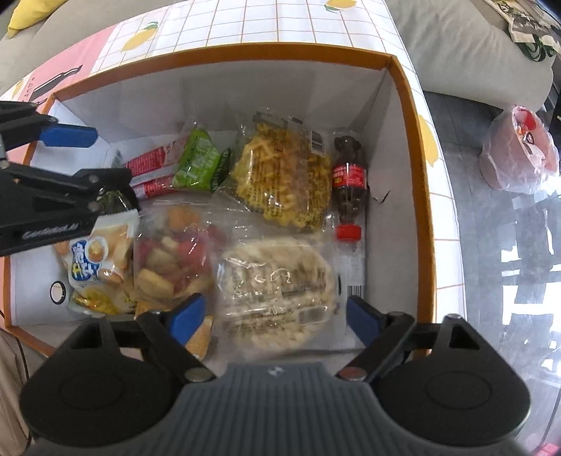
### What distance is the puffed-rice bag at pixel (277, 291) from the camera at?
6.9 inches

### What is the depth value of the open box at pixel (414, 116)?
4.9 inches

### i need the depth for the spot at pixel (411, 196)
5.2 inches

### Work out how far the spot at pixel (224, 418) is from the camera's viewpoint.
1.6 inches

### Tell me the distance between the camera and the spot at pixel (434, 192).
9.1 inches

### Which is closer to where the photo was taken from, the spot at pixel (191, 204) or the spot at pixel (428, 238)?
The spot at pixel (428, 238)

